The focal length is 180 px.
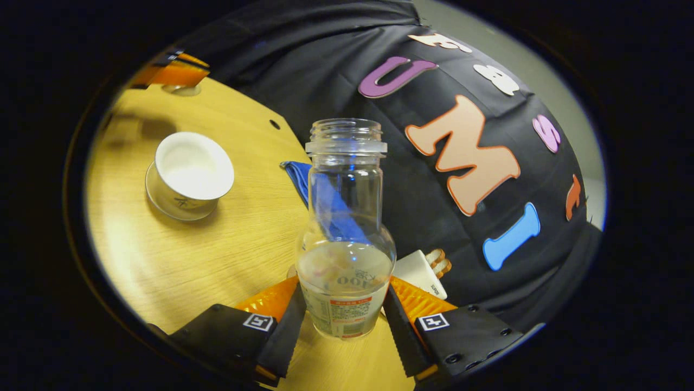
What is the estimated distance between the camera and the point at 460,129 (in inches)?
17.61

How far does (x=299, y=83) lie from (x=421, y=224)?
0.87 m

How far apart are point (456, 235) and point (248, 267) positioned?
0.55 m

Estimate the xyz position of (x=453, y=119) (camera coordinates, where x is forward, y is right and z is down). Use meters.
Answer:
(0.454, 0.372, -0.318)

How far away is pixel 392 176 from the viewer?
1.751ft

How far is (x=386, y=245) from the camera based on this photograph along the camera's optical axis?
0.295 ft

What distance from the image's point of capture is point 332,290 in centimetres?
7.7

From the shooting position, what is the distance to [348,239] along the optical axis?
0.276ft

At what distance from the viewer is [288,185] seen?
16.36 inches

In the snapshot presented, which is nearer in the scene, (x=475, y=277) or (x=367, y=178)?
(x=367, y=178)

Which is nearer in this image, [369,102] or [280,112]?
[369,102]

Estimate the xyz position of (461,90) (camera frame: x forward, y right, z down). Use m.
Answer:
(0.437, 0.459, -0.497)

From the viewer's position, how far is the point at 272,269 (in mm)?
200

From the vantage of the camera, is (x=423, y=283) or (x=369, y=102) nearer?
(x=423, y=283)

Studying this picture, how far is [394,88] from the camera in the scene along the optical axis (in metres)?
0.48

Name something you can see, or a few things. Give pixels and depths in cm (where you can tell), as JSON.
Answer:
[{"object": "white toaster", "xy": [419, 271], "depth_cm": 30.6}, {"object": "wooden table", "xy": [179, 260]}, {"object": "blue towel", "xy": [303, 180]}, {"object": "teacup", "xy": [190, 175]}, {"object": "water bottle", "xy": [345, 228]}]

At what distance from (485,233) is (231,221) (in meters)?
0.66

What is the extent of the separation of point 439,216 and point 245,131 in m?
0.64
